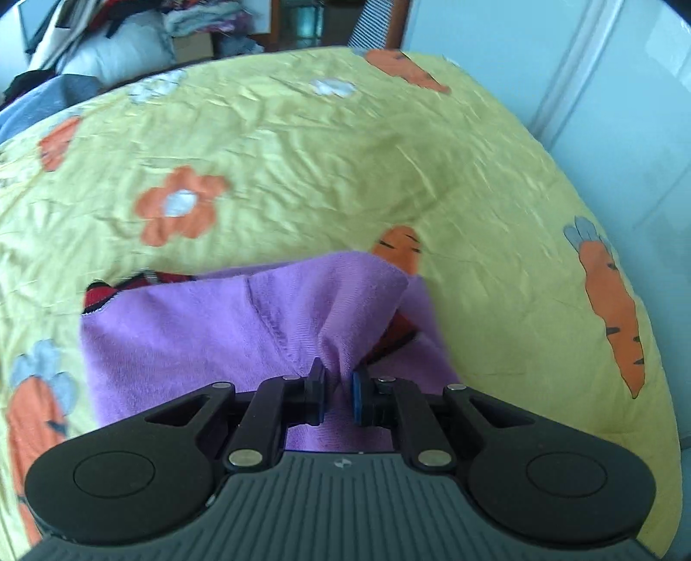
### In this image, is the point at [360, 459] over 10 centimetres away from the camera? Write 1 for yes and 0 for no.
0

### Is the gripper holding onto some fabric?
Yes, its jaws are pinching a piece of fabric.

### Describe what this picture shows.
A black two-fingered gripper pinches a folded purple garment lying on a yellow-green bedspread, with a pile of clothes and fabric in the background.

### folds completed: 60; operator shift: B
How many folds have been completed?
60 folds

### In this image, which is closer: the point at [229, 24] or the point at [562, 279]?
The point at [562, 279].

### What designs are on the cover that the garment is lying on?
It is decorated with carrots and flowers.

